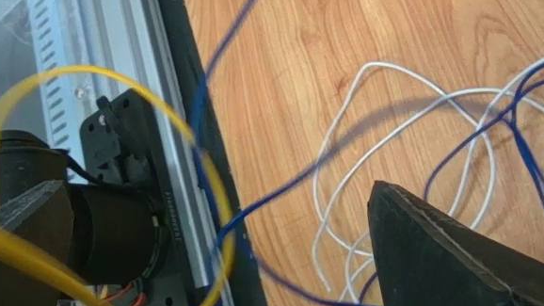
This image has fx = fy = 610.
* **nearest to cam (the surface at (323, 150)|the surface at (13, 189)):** The surface at (13, 189).
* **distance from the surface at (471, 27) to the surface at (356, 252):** 127 mm.
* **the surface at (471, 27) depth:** 302 mm.
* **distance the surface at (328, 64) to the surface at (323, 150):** 49 mm.
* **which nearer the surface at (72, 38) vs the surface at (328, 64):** The surface at (328, 64).
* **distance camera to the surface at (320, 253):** 337 mm.
